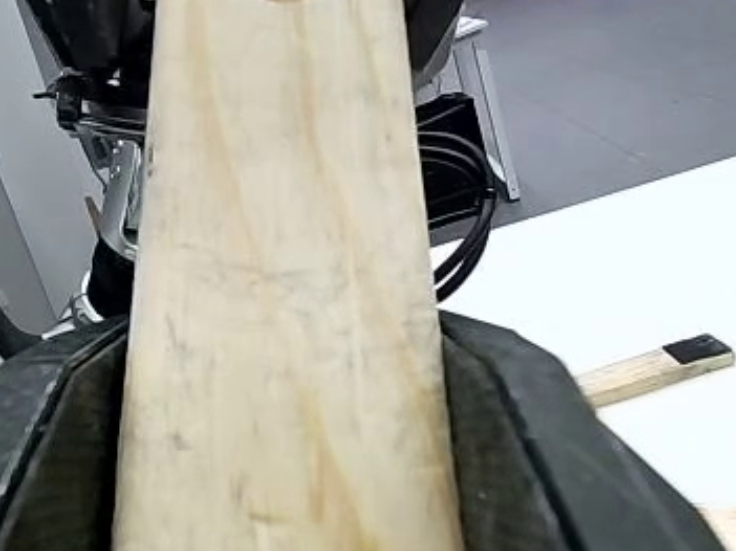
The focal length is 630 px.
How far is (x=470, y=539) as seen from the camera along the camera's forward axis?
0.237 feet

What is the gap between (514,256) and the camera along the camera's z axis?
63.5 centimetres

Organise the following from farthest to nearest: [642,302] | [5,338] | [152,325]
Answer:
[642,302]
[5,338]
[152,325]

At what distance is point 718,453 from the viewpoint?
0.357 m

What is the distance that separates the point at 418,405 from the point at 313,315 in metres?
0.017

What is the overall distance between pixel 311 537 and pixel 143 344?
0.030m

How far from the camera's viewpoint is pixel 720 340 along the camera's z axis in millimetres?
438

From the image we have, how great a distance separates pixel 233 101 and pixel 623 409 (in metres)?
0.373

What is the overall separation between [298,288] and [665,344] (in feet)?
1.386

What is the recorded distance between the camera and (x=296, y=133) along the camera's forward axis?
90 millimetres

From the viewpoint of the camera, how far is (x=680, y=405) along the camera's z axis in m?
0.395

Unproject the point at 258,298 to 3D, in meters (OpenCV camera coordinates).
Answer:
(-0.014, 0.003, 0.080)

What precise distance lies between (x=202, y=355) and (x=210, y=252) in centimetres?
1.4

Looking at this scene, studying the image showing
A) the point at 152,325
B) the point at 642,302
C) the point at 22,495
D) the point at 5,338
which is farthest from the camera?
the point at 642,302

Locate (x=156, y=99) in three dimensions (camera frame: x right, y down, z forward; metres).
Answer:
(-0.030, -0.025, 0.088)

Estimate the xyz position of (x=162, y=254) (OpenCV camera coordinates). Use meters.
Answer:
(-0.026, -0.003, 0.079)

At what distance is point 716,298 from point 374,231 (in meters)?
0.462

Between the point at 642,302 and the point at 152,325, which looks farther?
the point at 642,302

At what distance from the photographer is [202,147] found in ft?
0.282

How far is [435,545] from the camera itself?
7.2 cm

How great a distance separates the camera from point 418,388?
0.259ft

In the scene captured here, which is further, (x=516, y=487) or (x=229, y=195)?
(x=229, y=195)
